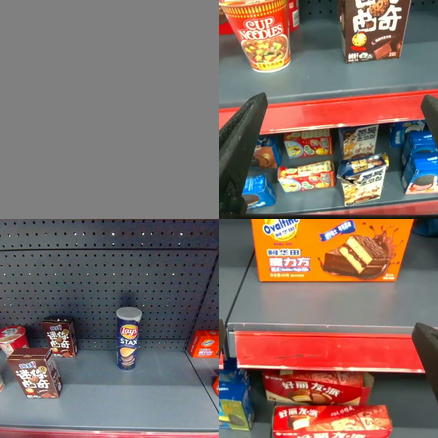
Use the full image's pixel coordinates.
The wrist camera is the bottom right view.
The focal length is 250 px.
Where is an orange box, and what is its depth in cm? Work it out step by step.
Pixel: (332, 240)
Edge pixels: (254, 241), (407, 241)
Apparent size = 407 - 254 = 153 px
Real size ≈ 18.5 cm
Distance = focal length · real size / apparent size = 250 · 18.5 / 153 = 30.2 cm
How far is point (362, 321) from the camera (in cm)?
27.7
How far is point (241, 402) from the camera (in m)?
0.521
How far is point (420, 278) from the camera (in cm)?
34.3
